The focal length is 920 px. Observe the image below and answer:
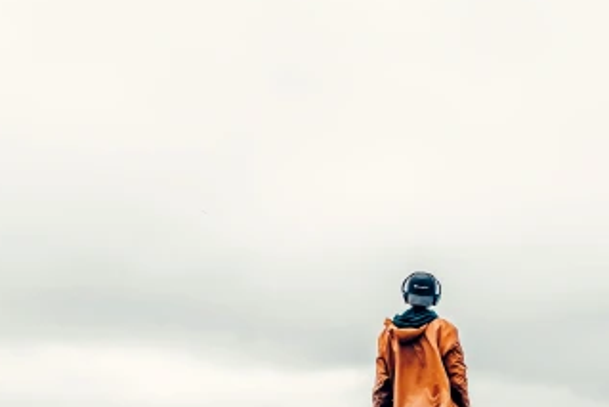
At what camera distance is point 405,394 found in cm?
897

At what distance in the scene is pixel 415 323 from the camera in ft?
30.2

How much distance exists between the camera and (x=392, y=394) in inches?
364

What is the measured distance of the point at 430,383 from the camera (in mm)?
8867
